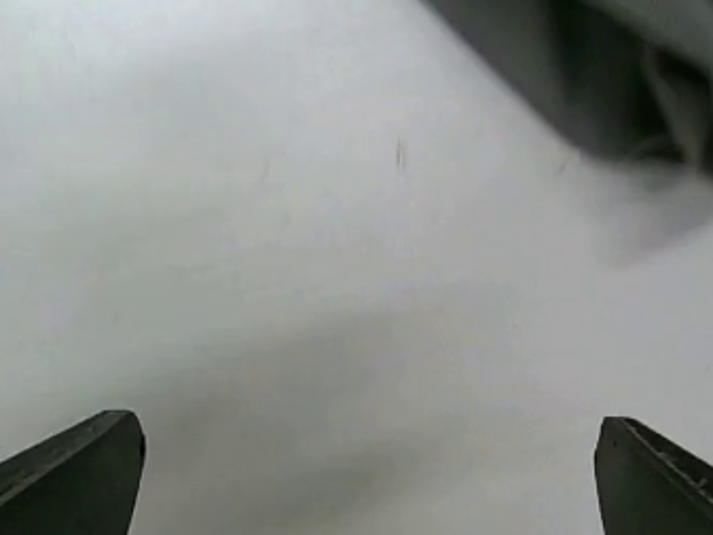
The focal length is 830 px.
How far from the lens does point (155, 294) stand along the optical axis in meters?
0.247

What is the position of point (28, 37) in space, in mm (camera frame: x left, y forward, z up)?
(87, 231, 61)

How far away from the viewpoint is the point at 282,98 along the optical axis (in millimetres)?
245

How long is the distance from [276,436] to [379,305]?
0.174 feet

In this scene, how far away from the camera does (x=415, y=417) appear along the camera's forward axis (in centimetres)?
27.0

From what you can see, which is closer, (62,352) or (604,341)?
(62,352)

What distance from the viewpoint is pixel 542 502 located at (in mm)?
285

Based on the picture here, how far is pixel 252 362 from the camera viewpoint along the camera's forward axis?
10.10 inches

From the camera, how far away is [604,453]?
0.141m

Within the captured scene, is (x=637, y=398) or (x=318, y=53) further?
(x=637, y=398)

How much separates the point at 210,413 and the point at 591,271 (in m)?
0.131

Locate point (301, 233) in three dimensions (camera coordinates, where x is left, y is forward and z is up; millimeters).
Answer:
(16, 253, 10)

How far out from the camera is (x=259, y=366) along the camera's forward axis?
25.7cm

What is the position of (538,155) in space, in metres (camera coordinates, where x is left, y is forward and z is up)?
(-0.057, 0.263, 0.035)

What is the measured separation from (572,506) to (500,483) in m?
0.030

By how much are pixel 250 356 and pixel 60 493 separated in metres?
0.141

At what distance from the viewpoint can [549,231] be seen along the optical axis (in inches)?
10.53

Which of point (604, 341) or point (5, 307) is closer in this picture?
point (5, 307)

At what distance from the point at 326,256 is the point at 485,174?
0.056 meters

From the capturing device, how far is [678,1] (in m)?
0.225

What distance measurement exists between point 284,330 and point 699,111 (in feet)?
0.466
